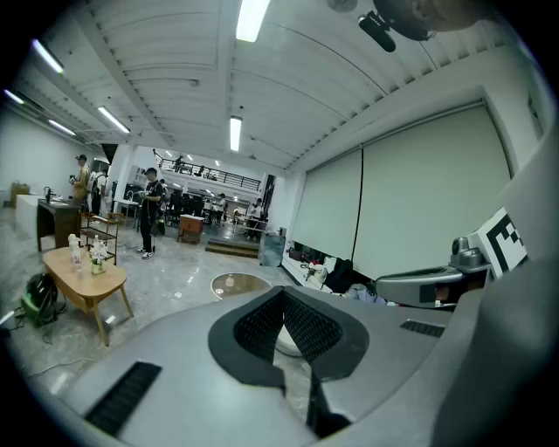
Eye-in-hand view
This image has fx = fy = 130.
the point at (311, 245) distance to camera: 2.54 m
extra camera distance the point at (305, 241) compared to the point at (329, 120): 1.01 m
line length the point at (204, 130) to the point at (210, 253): 2.94 m
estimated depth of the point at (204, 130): 2.44 m
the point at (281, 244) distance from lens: 3.18 m
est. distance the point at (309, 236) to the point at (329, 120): 2.14 m
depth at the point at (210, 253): 2.97 m
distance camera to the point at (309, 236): 2.64 m
